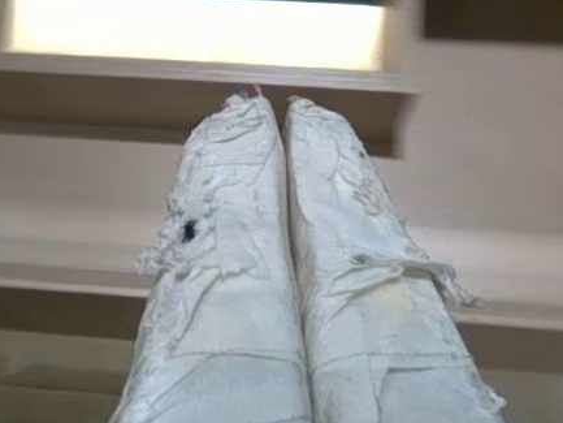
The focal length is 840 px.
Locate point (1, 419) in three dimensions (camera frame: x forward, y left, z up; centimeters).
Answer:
(97.7, 33.0, -24.5)

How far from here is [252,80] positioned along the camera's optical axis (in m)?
0.707

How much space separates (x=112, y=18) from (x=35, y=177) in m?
0.202

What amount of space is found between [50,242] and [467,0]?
47.9 centimetres

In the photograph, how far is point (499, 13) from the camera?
2.832ft

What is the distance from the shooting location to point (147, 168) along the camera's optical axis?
2.641ft

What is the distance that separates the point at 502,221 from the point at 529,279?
57mm

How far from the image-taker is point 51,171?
80.1cm

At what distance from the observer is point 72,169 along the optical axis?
80.2 centimetres

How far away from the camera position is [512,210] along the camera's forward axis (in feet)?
2.649

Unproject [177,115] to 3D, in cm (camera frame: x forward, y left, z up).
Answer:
(77.6, 9.8, 8.9)

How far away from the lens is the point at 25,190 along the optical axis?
794 millimetres

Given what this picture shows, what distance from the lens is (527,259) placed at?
795 millimetres

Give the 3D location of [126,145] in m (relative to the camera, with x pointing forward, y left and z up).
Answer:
(0.811, 0.152, 0.064)

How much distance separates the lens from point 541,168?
0.820 m

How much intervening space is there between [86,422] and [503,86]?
1.941 feet
